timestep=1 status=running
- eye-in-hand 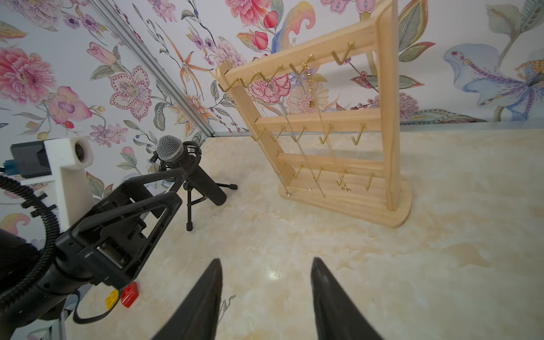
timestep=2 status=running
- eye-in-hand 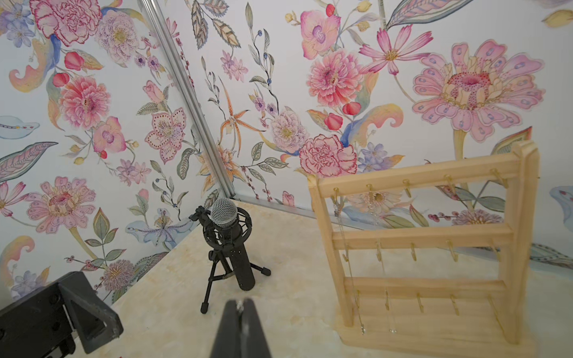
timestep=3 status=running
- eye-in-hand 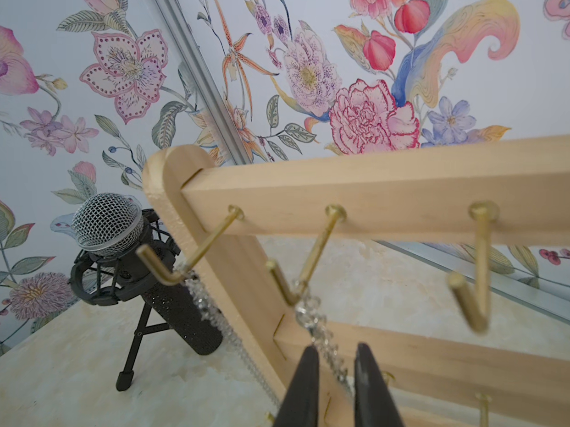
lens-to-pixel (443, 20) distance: 236 millimeters.
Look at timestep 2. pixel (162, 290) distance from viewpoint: 682 millimeters.
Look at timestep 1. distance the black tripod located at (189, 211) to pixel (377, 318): 456 millimeters.
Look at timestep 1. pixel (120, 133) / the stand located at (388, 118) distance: 796 millimeters.
